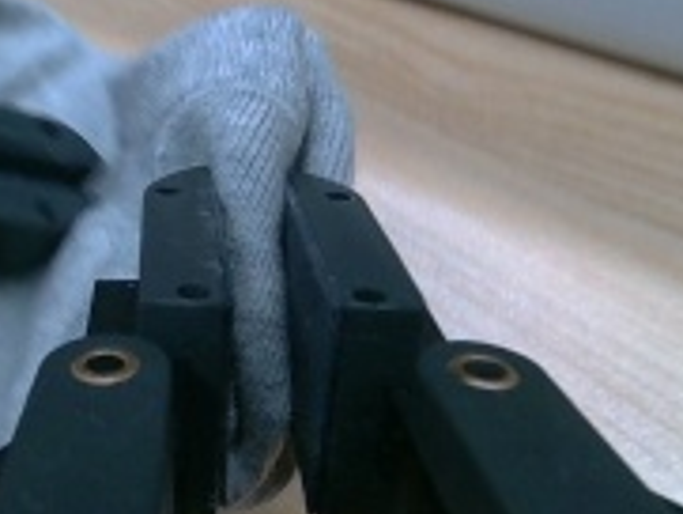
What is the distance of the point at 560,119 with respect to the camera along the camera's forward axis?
0.561 feet

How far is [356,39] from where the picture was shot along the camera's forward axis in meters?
0.187

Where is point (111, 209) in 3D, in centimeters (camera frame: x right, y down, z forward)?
(-3.9, -0.8, 13.6)

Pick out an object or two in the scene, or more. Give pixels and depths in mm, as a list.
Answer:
- light grey knitted ankle sock (239, 115): 91 mm

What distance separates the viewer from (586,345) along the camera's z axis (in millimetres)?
144

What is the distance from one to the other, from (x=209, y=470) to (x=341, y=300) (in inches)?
0.80

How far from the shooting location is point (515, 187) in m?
0.162

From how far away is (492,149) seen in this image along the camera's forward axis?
167mm

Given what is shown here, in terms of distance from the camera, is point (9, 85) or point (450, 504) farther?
point (9, 85)

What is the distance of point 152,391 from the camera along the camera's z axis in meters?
0.064

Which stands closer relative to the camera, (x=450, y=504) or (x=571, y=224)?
(x=450, y=504)

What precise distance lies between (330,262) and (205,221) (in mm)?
14

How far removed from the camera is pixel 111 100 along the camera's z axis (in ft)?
0.555

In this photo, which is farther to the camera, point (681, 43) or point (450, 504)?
point (681, 43)

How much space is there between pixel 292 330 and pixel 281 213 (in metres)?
0.015

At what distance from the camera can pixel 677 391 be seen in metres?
0.139

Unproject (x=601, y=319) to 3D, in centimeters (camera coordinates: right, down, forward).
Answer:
(4.2, 1.0, 14.7)

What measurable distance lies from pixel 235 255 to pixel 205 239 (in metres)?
0.012
